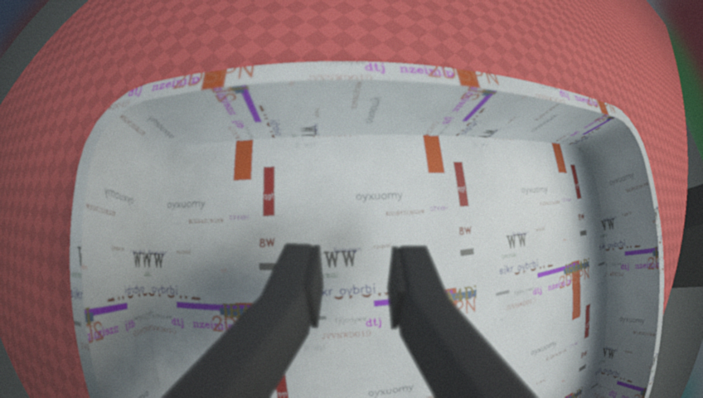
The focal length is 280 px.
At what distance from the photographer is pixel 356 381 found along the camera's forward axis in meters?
0.10

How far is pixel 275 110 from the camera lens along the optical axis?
0.10 metres

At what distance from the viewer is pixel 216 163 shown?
0.381 feet

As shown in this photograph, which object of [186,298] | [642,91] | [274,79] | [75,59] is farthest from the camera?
[642,91]

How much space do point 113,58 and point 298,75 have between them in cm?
16.8

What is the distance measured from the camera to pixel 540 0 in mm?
180

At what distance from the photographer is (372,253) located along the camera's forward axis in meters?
0.11

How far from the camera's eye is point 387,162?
12.3 cm

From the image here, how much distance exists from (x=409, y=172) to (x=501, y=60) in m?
0.11

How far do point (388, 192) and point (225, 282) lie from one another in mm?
80

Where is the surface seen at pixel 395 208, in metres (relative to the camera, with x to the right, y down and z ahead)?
(0.019, 0.004, 0.119)

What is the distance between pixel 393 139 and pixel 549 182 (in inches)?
3.72

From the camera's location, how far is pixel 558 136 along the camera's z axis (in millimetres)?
127

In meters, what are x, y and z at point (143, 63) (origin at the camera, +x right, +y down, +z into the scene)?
(-0.132, -0.086, 0.127)

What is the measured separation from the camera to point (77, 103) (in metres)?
0.12

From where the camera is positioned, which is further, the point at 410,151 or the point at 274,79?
the point at 410,151

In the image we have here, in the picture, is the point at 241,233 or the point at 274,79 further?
the point at 241,233
